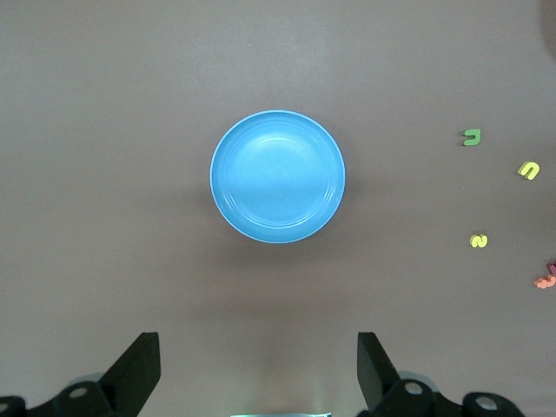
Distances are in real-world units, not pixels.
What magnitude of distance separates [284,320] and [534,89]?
52.4 centimetres

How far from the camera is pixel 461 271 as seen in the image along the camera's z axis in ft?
1.842

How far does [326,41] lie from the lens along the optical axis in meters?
0.465

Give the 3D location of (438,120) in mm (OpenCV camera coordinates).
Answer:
(233, -136, 495)

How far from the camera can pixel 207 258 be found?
0.549 metres

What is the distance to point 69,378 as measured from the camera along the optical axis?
23.97 inches

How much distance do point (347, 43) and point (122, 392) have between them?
48.4cm

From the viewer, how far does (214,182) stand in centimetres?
49.4

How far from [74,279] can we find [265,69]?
1.496ft

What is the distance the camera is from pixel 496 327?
59.1 centimetres

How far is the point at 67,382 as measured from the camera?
0.611 meters

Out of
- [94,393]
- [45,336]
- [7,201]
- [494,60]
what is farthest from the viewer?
[45,336]

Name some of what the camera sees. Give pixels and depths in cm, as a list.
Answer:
- blue plate [279,177]: 51.0 cm

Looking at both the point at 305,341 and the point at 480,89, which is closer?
the point at 480,89

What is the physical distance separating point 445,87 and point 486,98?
0.064 meters

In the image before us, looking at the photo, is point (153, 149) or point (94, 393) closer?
point (94, 393)

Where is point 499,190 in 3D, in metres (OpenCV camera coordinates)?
(0.343, -0.034, 0.525)

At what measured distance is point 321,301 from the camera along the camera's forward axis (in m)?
0.572
